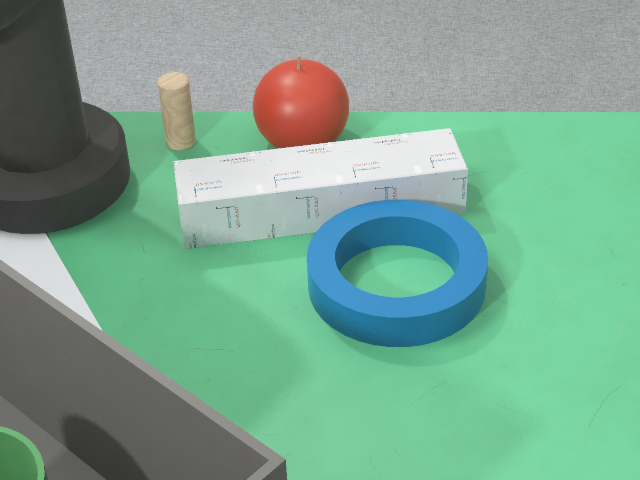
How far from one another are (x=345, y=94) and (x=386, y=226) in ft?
0.387

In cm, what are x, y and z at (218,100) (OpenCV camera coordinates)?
(-18.6, -25.5, 223.4)

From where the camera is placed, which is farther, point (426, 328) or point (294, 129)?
point (294, 129)

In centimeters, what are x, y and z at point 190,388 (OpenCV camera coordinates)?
(-7.4, 8.5, 69.9)

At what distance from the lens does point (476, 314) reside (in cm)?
73.8

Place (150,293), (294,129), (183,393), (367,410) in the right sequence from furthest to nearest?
(294,129), (150,293), (367,410), (183,393)

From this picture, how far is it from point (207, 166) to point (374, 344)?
17.1cm

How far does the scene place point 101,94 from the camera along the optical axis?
2263mm

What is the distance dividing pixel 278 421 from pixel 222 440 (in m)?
0.157

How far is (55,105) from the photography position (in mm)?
781

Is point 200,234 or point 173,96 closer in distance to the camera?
point 200,234

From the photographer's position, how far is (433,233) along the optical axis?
2.533 ft

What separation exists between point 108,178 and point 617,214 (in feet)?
1.109

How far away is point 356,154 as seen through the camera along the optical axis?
2.635 ft

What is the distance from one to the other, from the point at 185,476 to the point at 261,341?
0.167 m

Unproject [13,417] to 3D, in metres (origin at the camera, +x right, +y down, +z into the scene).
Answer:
(-0.171, 0.099, 0.681)

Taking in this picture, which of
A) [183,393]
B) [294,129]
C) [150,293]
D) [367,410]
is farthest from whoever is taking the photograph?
[294,129]

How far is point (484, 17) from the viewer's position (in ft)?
7.982

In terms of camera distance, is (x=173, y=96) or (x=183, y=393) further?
(x=173, y=96)

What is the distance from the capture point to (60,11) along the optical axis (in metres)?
0.758

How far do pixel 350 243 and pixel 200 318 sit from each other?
10.7 cm

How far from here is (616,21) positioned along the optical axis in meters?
2.404

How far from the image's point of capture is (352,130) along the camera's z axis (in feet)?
2.923
